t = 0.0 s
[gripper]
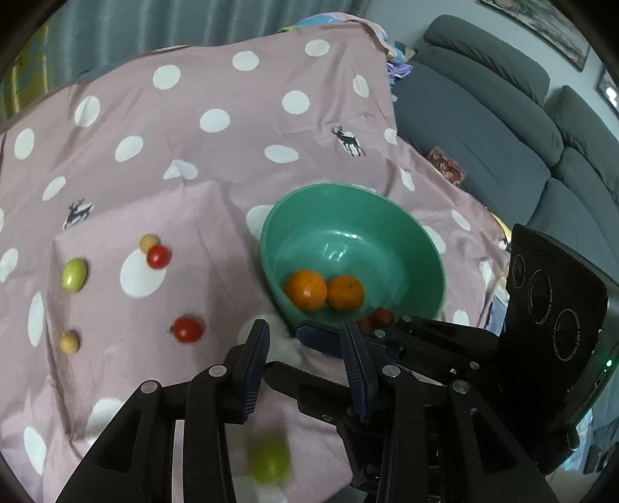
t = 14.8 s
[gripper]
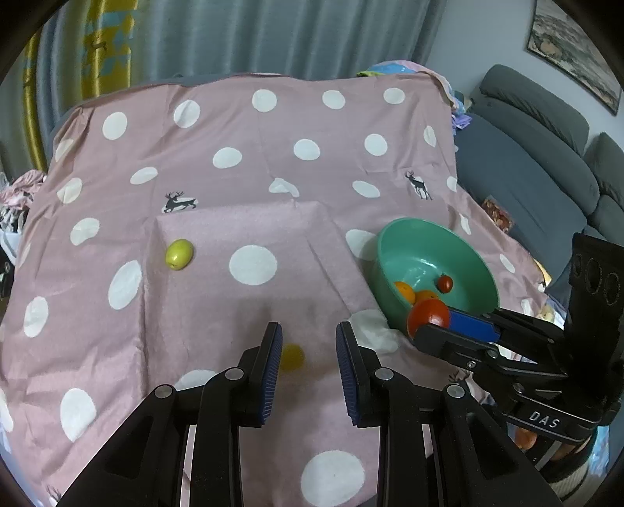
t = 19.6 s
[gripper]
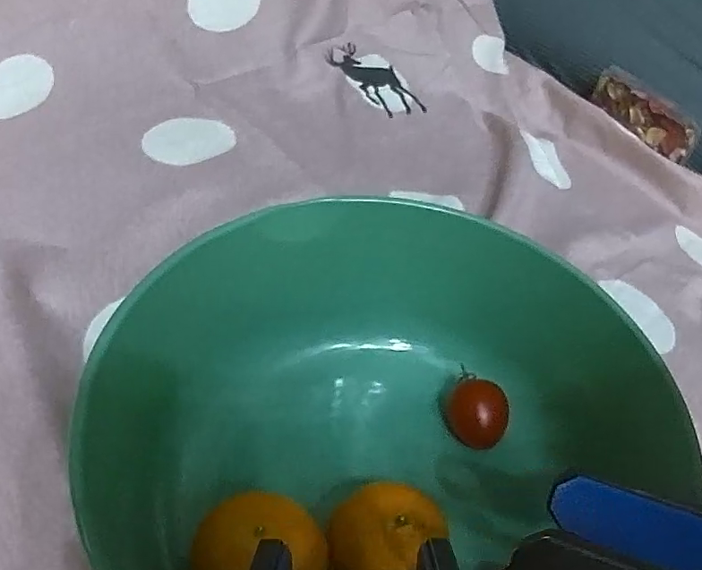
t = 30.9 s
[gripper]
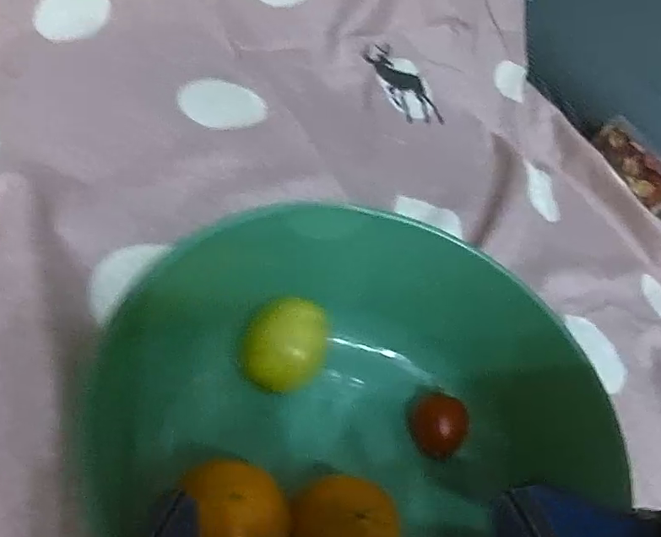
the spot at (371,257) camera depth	23.8 cm
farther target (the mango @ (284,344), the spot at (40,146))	The spot at (40,146)
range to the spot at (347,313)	25.3 cm
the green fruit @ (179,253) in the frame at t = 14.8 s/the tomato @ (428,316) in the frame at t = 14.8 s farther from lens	The green fruit
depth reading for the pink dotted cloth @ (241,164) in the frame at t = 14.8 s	48.8 cm
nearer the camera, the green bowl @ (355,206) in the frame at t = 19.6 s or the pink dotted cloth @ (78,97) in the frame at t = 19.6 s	The green bowl
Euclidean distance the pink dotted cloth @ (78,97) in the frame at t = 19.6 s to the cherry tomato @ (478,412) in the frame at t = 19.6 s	40.1 cm
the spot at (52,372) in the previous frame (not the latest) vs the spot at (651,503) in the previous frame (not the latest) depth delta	9.4 cm
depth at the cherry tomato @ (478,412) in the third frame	22.8 cm
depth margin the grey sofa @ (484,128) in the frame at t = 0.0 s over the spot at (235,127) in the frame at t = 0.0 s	7.7 cm
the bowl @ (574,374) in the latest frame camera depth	21.1 cm
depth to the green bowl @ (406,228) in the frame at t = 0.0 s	29.4 cm
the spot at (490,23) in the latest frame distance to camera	55.0 cm
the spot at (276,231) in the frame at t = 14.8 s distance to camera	37.3 cm
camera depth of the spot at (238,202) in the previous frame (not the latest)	33.7 cm
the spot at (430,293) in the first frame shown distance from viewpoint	25.0 cm
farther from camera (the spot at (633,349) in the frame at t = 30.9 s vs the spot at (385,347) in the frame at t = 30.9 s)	The spot at (633,349) in the frame at t = 30.9 s
